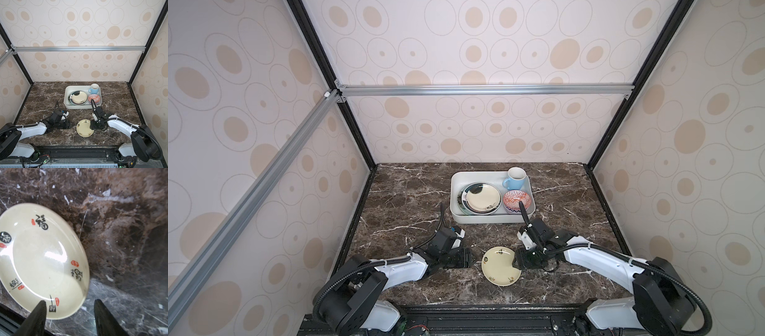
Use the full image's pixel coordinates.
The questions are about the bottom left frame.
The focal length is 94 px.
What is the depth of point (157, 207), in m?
0.08
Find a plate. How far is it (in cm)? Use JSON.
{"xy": [40, 261], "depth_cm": 13.5}
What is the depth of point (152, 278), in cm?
9.7
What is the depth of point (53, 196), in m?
0.11
